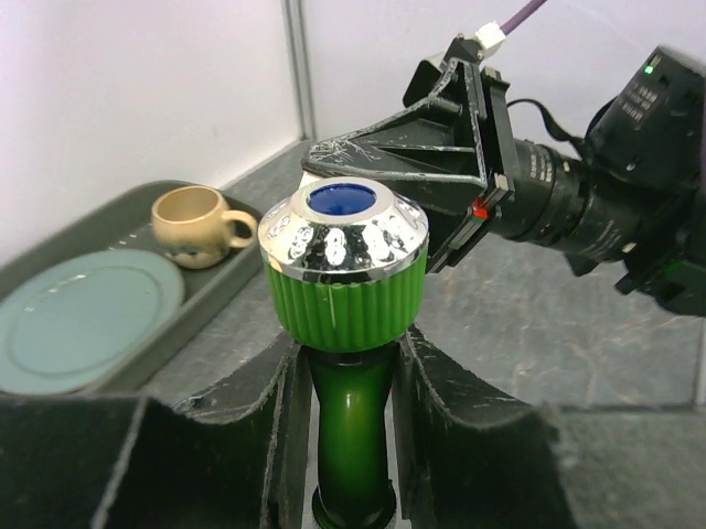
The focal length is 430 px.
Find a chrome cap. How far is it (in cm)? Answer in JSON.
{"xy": [344, 230], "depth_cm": 9.2}
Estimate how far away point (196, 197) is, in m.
0.58
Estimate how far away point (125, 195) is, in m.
0.62
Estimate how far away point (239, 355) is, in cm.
48.4
